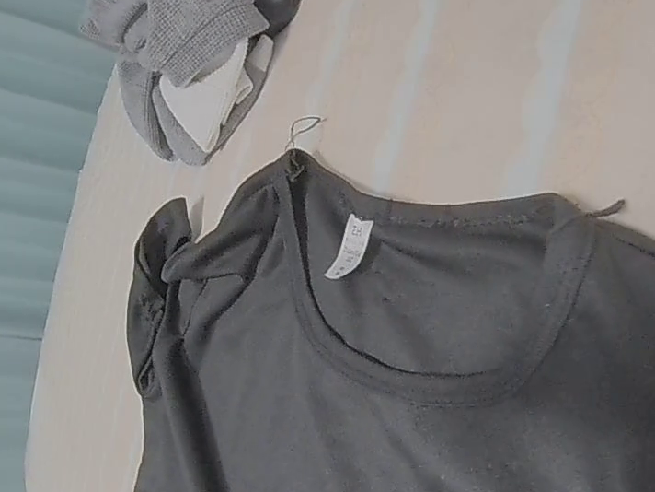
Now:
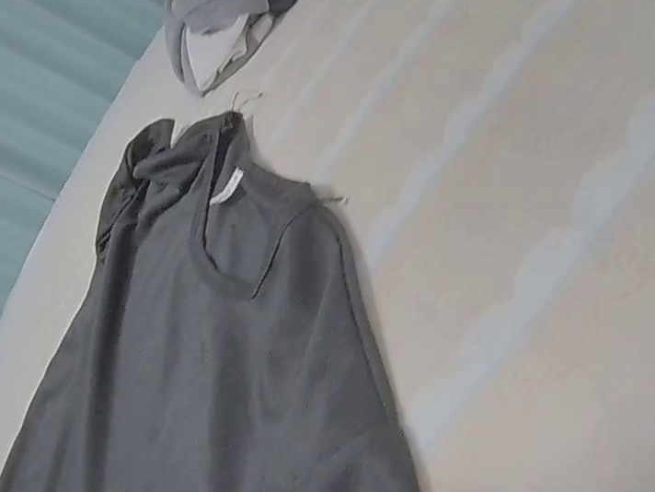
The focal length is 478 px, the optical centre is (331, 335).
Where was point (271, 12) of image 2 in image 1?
[270, 31]
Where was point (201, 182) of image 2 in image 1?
[277, 259]
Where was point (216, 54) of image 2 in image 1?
[215, 102]
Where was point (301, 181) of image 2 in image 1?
[506, 201]
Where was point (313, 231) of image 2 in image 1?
[621, 264]
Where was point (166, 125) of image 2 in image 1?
[177, 208]
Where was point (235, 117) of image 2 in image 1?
[301, 157]
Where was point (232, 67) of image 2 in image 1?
[238, 113]
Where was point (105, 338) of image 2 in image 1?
out of view
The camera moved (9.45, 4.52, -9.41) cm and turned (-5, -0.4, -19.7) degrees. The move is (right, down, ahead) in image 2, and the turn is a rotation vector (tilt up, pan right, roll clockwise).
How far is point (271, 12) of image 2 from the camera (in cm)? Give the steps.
In image 1: (270, 31)
Lens distortion: too large to triangulate
Estimated depth ≈ 38.9 cm
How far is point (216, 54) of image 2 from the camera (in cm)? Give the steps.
In image 1: (215, 102)
Lens distortion: too large to triangulate
Estimated depth ≈ 40.7 cm
